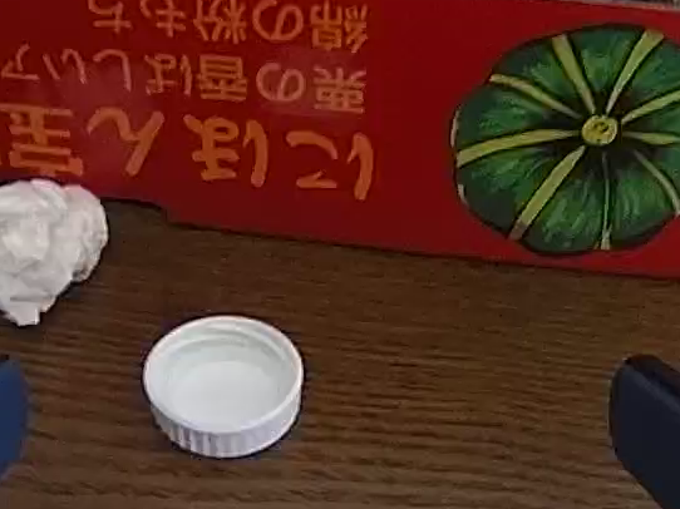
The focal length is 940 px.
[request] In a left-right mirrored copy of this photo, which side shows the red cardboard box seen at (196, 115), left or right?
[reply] right
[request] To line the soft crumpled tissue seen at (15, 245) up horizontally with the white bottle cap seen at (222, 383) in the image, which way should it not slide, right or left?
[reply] left
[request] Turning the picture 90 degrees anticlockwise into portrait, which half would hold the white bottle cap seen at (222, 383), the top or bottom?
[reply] bottom
